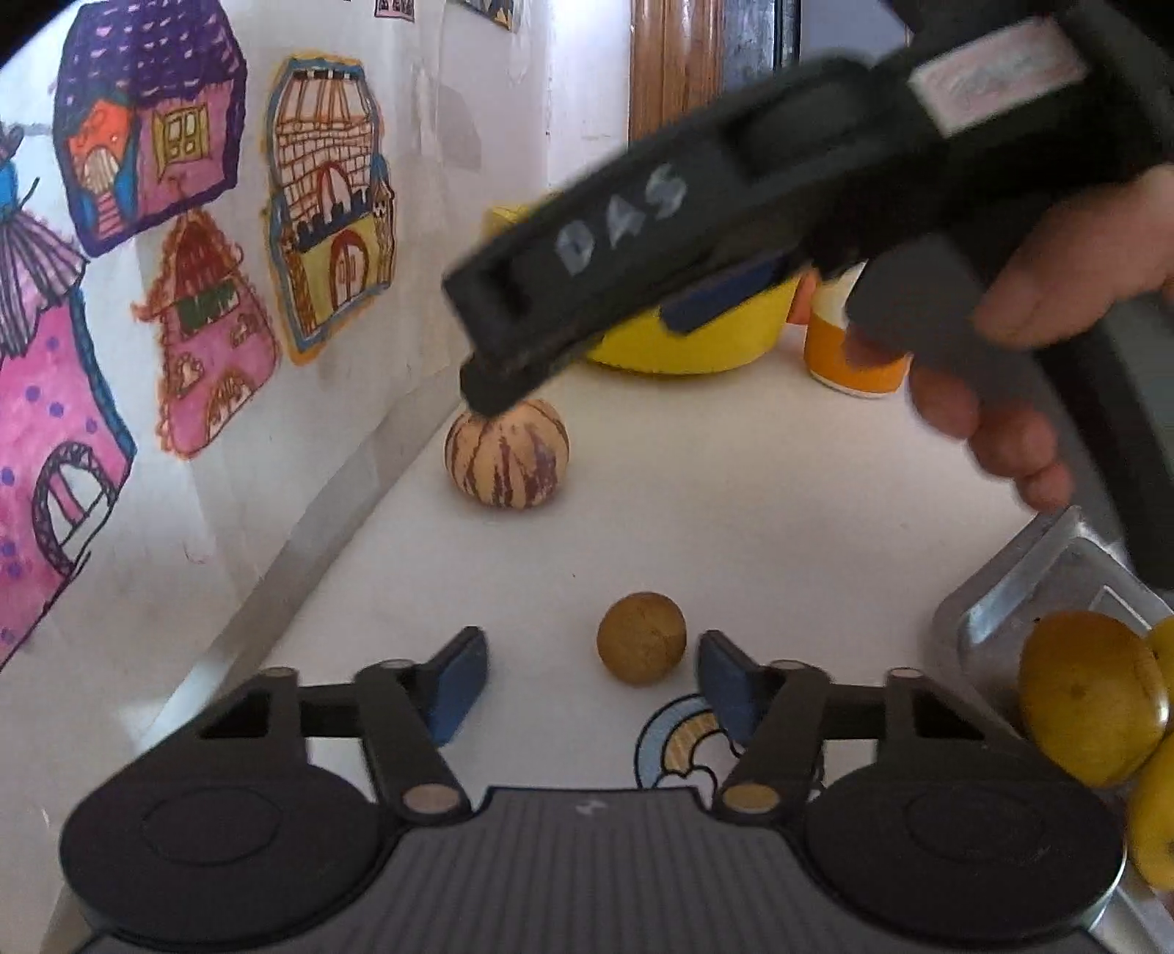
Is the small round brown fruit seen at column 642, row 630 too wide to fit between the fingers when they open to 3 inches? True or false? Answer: False
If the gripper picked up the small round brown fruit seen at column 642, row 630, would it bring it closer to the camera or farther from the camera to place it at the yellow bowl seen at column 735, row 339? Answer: Farther
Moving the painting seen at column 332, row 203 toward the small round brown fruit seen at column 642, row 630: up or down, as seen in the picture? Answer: Down
